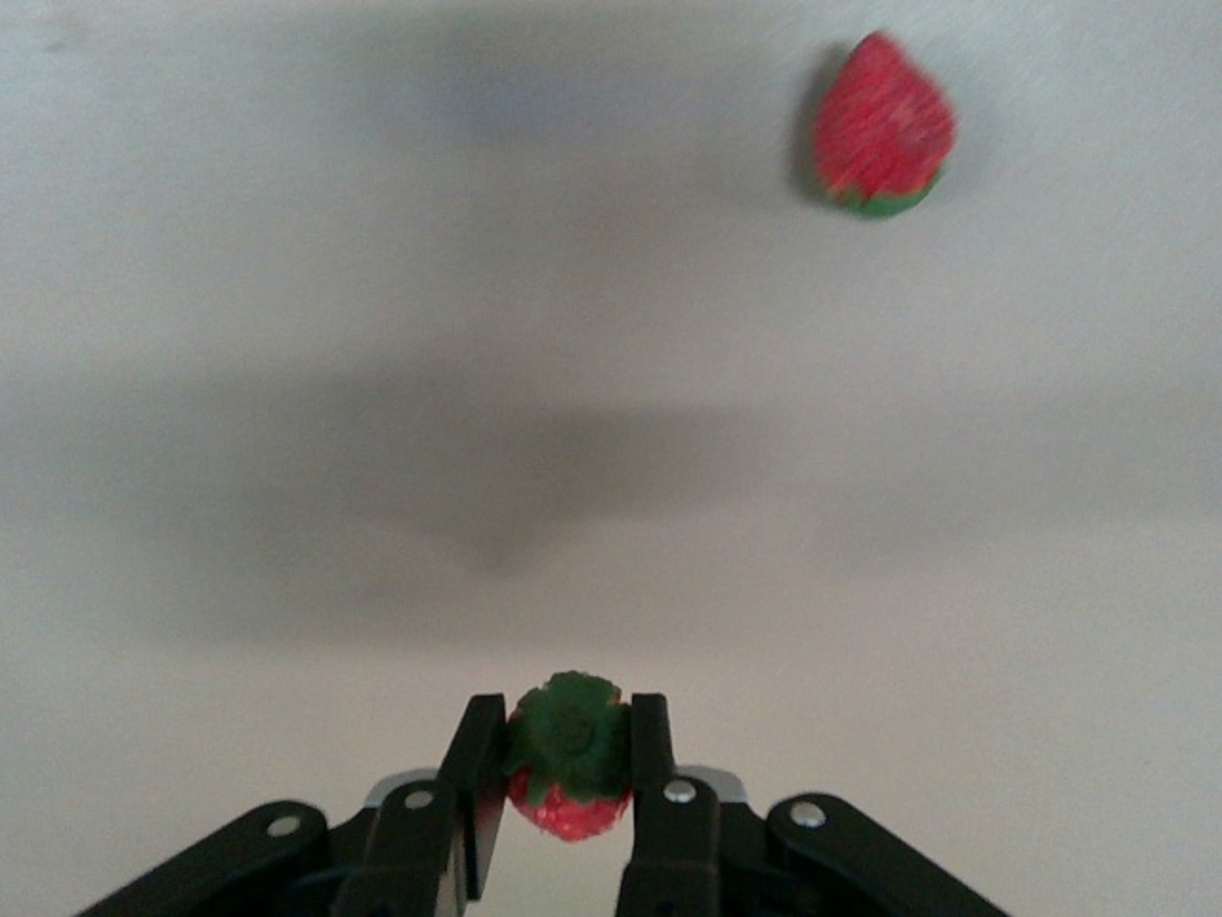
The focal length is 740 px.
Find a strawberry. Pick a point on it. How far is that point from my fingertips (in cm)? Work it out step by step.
Where the fingertips would meet: pixel (567, 730), depth ≈ 16.4 cm
Strawberry: pixel (568, 765), depth ≈ 14.7 cm
Forward = object depth − fingertip depth = 14.7 − 16.4 = -1.7 cm
Right of the fingertips ≈ 0.1 cm
Down from the fingertips ≈ 0.1 cm
Straight-line distance = √(forward² + right² + down²) = √((-1.7)² + 0.1² + 0.1²) = 1.7 cm
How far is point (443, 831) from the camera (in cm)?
10.7
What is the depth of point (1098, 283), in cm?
20.0
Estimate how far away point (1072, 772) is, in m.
0.296
